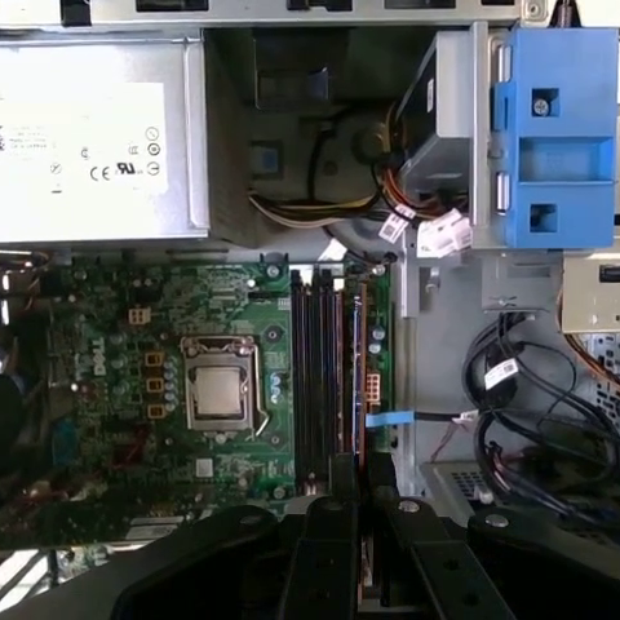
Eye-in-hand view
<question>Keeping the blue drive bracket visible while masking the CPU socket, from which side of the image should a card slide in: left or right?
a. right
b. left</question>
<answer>b. left</answer>
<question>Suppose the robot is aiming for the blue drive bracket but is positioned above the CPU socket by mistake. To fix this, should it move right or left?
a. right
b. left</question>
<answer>a. right</answer>
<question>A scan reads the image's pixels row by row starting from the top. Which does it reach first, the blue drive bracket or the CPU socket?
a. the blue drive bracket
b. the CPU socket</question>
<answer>a. the blue drive bracket</answer>
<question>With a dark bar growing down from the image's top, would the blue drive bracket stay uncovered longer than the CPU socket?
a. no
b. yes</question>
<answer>a. no</answer>
